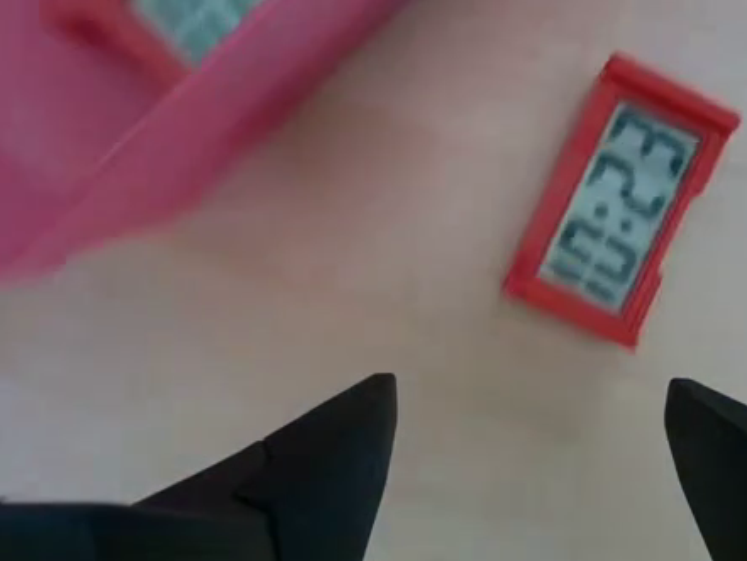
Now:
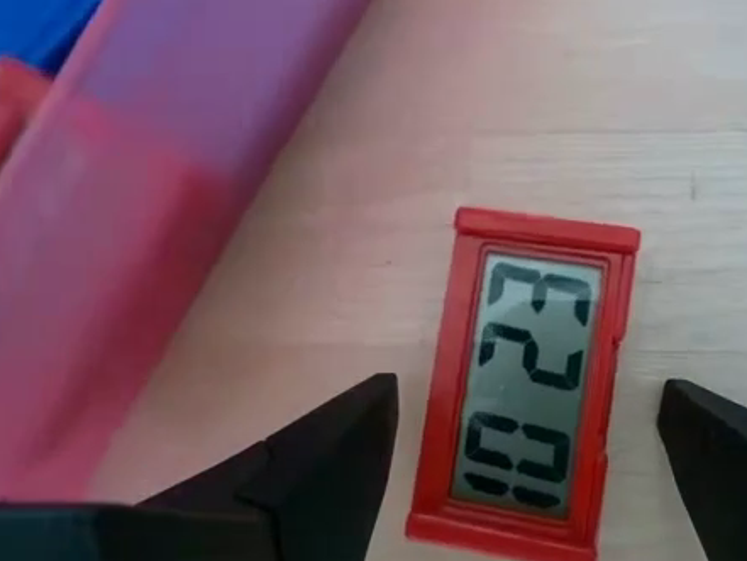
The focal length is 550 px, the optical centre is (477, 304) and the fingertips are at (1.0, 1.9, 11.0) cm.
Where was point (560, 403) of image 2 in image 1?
[639, 229]
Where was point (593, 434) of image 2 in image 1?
[659, 254]
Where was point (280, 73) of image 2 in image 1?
out of view
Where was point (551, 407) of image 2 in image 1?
[631, 230]
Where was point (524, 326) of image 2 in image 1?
[629, 164]
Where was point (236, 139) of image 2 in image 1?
out of view
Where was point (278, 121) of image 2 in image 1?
out of view
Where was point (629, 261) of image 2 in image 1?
[722, 140]
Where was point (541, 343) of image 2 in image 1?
[638, 180]
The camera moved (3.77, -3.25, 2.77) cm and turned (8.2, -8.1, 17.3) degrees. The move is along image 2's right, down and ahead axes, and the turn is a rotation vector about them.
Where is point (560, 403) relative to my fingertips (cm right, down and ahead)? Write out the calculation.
Match in image 1: (639, 229)
Lens distortion: small
Without the rotation = (639, 229) rotated by (-8.2, 8.1, -17.3) degrees = (704, 247)
Disparity in y = 247 - 403 = -156 px
Pixels from centre = 247 - 304 = -57 px
Depth = (focal length · move down - pixels from centre · move ahead) / disparity = (550 · (-3.25) - (-57) · 2.77) / (-156) = (-1787.5 - (-157.89)) / (-156) = -1629.61 / (-156) = 10.4 cm
Right of the camera = (x - centre x) · depth / focal length = (560 - 477) · 10.4 / 550 = 1.6 cm
Down from the camera = (y - centre y) · depth / focal length = (403 - 304) · 10.4 / 550 = 1.9 cm
From the fingertips = (right, down, depth) - fingertips = (1.6, 1.9, 10.4) - (1.0, 1.9, 11.0) = (0.6, 0.0, -0.6) cm
Would the fingertips close on that exact spot? yes
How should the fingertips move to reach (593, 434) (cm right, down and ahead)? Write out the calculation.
Match in image 1: (659, 254)
Lens distortion: small
Without the rotation = (659, 254) rotated by (-8.2, 8.1, -17.3) degrees = (734, 265)
Disparity in y = 265 - 434 = -169 px
Pixels from centre = 265 - 304 = -39 px
Depth = (focal length · move down - pixels from centre · move ahead) / disparity = (550 · (-3.25) - (-39) · 2.77) / (-169) = (-1787.5 - (-108.03)) / (-169) = -1679.47 / (-169) = 9.9 cm
Right of the camera = (x - centre x) · depth / focal length = (593 - 477) · 9.9 / 550 = 2.1 cm
Down from the camera = (y - centre y) · depth / focal length = (434 - 304) · 9.9 / 550 = 2.3 cm
From the fingertips = (right, down, depth) - fingertips = (2.1, 2.3, 9.9) - (1.0, 1.9, 11.0) = (1.1, 0.4, -1.1) cm
Would the fingertips close on that exact spot? yes
